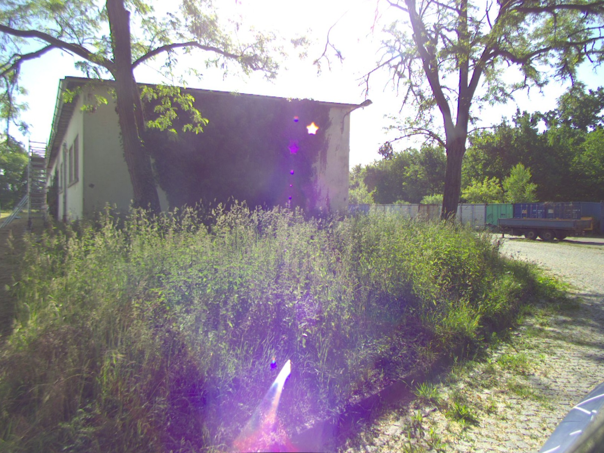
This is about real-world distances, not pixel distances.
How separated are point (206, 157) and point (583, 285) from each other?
1058 cm

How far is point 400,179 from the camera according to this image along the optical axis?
2769 inches

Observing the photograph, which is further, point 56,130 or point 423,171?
point 423,171

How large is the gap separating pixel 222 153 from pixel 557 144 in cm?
5199

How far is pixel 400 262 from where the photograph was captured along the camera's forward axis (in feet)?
17.8

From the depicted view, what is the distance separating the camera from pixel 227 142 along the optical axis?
12.3 m

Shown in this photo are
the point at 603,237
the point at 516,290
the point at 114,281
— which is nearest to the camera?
the point at 114,281

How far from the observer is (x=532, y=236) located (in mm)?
24307

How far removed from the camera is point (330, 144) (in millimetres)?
15087

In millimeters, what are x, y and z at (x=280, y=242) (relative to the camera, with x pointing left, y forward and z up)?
(322, 5556, -229)

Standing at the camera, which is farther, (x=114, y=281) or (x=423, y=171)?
(x=423, y=171)

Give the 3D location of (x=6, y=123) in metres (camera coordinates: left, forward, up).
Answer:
(7.80, 9.51, 2.62)

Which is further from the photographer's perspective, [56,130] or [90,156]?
[56,130]

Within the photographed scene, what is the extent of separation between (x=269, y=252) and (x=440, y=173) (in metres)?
63.2

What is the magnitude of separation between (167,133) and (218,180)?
3.18 m

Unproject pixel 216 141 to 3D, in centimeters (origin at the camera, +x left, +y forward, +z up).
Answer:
(272, 1180, 261)

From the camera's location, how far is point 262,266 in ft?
14.5

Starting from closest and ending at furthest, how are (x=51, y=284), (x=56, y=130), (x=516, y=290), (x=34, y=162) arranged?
1. (x=51, y=284)
2. (x=516, y=290)
3. (x=56, y=130)
4. (x=34, y=162)

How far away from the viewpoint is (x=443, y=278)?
5.95 metres

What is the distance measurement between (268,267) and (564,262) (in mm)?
12258

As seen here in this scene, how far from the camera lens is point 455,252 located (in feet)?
21.8

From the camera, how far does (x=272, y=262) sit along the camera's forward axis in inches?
162

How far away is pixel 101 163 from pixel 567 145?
5818 cm
